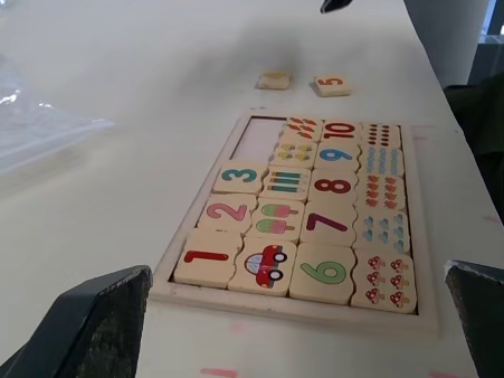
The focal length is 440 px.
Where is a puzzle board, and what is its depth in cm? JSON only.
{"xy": [301, 229], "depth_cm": 23.0}
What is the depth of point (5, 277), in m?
0.208
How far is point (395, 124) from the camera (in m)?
0.333
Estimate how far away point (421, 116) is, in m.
0.343
